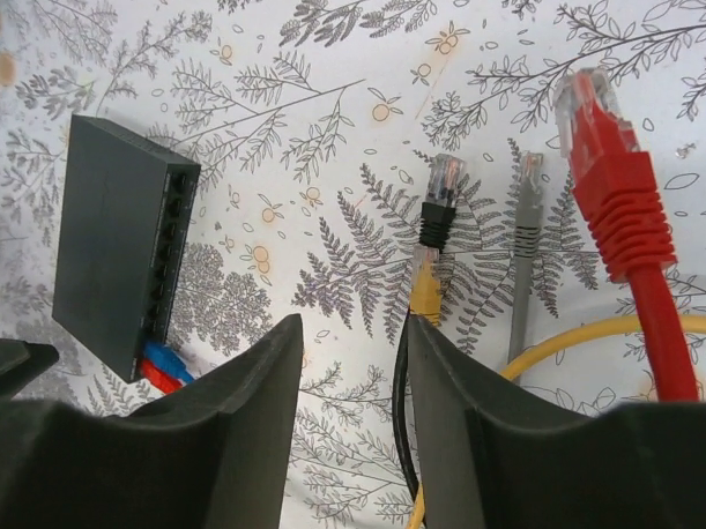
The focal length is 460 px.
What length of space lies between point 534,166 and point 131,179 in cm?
23.3

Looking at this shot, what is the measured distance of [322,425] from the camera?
26.5cm

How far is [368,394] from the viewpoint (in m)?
0.246

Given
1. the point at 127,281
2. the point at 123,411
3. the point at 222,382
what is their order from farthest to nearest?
the point at 123,411 > the point at 127,281 > the point at 222,382

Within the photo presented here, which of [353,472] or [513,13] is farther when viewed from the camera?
[353,472]

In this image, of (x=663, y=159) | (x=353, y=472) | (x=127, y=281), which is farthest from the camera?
(x=127, y=281)

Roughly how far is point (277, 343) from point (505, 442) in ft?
0.237

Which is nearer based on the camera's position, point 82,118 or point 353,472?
point 353,472

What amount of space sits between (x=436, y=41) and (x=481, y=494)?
19.3 cm

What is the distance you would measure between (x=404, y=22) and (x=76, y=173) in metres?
0.240

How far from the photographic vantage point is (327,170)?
9.42 inches

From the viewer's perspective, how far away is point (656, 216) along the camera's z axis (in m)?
0.121

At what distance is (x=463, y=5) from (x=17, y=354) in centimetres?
32.3

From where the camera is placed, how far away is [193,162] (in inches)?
11.04

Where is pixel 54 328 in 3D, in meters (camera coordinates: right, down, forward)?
(-0.265, 0.057, 0.402)

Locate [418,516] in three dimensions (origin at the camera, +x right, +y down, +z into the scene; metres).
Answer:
(0.032, 0.124, 0.220)

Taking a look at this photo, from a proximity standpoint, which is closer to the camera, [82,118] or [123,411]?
[82,118]

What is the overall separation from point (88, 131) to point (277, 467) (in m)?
0.277

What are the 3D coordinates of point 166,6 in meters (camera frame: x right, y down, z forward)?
(-0.115, -0.160, 0.281)

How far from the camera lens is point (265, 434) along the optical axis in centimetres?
9.5

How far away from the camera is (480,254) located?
0.675 ft

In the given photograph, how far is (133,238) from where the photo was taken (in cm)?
28.7

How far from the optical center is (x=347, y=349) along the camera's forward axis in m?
0.249
